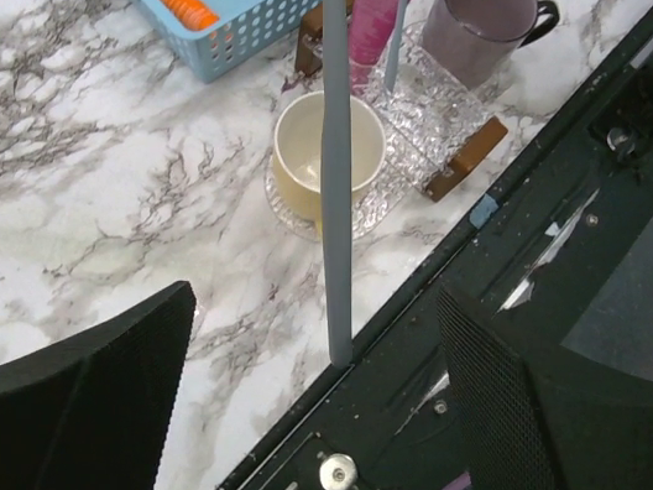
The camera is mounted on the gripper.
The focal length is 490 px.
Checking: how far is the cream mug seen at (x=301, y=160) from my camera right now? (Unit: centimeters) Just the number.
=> 42.3
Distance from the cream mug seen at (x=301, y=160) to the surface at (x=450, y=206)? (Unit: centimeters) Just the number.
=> 15.0
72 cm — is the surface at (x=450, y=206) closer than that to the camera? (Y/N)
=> Y
